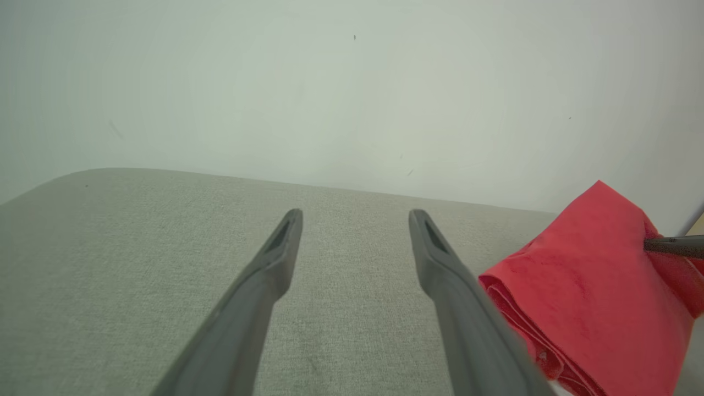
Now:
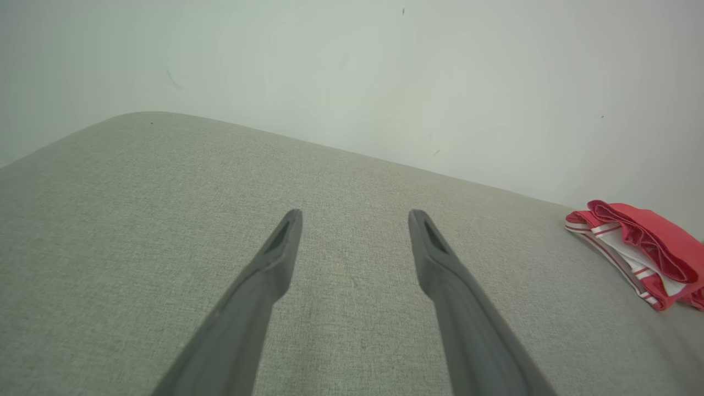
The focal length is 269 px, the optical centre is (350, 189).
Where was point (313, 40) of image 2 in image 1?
[265, 74]
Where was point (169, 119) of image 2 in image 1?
[110, 176]
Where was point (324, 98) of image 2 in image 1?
[285, 132]
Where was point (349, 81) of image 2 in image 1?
[308, 112]
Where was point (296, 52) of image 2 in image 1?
[248, 88]
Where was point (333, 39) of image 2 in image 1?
[286, 71]
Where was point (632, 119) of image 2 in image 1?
[599, 116]
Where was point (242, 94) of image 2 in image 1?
[196, 137]
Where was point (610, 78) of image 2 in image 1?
[571, 79]
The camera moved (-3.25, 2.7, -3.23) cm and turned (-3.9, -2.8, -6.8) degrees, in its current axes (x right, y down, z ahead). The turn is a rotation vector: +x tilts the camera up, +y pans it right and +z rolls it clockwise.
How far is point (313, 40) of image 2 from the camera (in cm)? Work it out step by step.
In image 1: (265, 74)
Lens distortion: small
Corrected for the turn = (265, 74) rotated by (3.9, 2.8, 6.8) degrees = (292, 45)
Shift in x = 292 - 313 = -21 px
Pixels from centre = 292 - 350 = -58 px
Depth = (focal length × move right - pixels from centre × move ahead) / shift = (269 × (-3.25) - (-58) × (-3.23)) / (-21) = (-874.25 - 187.34) / (-21) = -1061.59 / (-21) = 50.6 cm
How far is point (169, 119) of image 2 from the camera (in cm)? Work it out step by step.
In image 1: (110, 176)
Lens distortion: too large to triangulate
Estimated depth ≈ 41.2 cm
